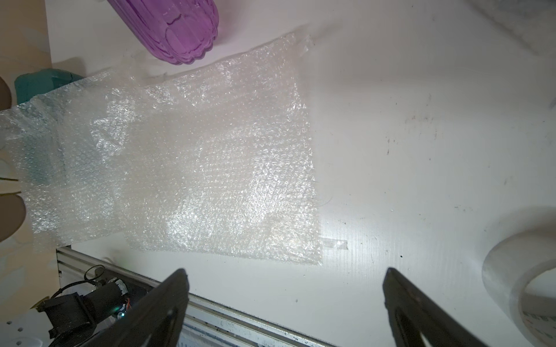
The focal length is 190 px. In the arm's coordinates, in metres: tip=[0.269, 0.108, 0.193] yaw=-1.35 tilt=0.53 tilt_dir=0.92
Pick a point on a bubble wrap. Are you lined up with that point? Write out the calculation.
Bubble wrap: pixel (176, 163)
Going straight down, the gripper lands at: (327, 202)
Gap right in the image ~ -0.270 m
Gap up in the image ~ 0.044 m
Image right, in the arm's axes = (cos(yaw), sin(yaw)) = (cos(-1.35), sin(-1.35)) = (0.219, -0.976)
Image up, in the arm's axes = (-sin(yaw), cos(yaw)) = (0.976, 0.219)
Move = gap right * image right + gap up * image up = -0.270 * (0.219, -0.976) + 0.044 * (0.976, 0.219) = (-0.016, 0.273) m
Target = tip + move = (0.269, 0.108) + (-0.016, 0.273) = (0.253, 0.381) m
Distance to move = sqrt((-0.016)**2 + 0.273**2) = 0.273 m
Lined up (within 0.02 m)? 0.273 >= 0.02, so no
